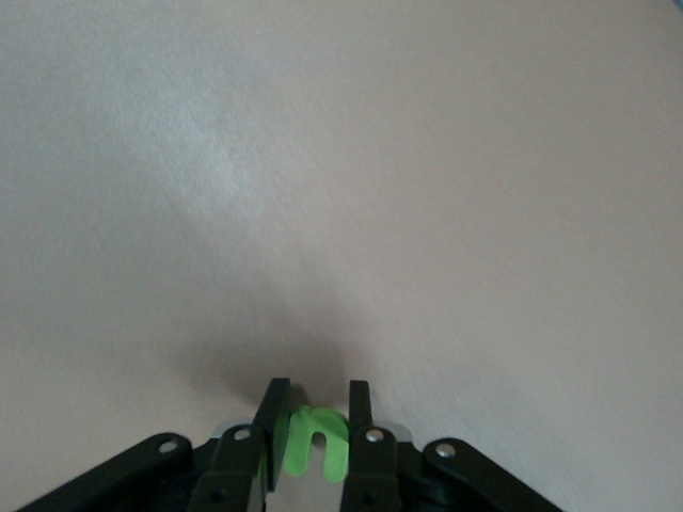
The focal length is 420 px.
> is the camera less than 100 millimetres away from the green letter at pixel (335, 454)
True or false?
false
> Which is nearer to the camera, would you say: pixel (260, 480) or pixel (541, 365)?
pixel (260, 480)
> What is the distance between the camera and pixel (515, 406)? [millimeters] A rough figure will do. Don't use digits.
one hundred seventy-six millimetres
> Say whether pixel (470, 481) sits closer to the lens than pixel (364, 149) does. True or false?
true
